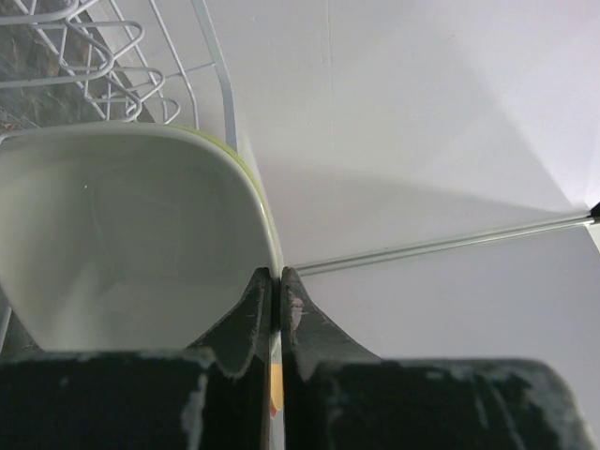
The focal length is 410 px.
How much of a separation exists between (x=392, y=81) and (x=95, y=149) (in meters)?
0.501

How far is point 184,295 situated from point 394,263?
1.007 metres

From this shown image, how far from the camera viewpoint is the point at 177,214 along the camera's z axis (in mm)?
165

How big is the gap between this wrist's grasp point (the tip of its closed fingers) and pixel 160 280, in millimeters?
61

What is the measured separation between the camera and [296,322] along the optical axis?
93 millimetres

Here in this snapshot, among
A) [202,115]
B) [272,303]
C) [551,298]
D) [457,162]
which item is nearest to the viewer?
[272,303]

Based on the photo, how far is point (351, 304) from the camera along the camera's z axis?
3.599ft

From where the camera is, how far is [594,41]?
57.8 cm

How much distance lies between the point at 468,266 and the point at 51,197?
1.109 m

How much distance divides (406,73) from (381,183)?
0.922ft

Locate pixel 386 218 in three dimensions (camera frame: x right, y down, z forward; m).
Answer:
(0.202, -0.014, 0.958)

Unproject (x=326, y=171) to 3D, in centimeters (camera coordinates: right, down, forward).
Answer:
(4.8, -9.8, 74.4)

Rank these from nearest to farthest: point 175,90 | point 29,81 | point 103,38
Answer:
point 29,81
point 103,38
point 175,90

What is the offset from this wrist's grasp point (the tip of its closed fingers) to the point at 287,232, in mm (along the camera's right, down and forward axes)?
(-22, -1, 790)

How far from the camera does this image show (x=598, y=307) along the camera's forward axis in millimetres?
1040

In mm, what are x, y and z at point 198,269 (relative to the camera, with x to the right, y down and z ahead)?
(-44, 19, 174)

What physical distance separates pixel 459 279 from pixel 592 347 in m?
0.333

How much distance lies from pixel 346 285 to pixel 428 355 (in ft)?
0.888

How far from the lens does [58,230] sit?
159 millimetres

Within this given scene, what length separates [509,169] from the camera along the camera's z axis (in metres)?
0.854

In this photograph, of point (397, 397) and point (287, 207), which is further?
point (287, 207)

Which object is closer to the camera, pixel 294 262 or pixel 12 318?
pixel 12 318

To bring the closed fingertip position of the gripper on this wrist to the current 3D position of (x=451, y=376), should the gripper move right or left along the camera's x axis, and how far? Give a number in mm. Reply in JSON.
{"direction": "right", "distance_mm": 21}

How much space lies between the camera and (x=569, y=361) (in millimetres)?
993

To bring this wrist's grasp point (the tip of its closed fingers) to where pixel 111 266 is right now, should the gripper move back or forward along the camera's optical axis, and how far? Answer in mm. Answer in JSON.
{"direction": "forward", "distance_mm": 27}

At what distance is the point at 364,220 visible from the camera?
3.125 feet

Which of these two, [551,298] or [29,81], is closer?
[29,81]
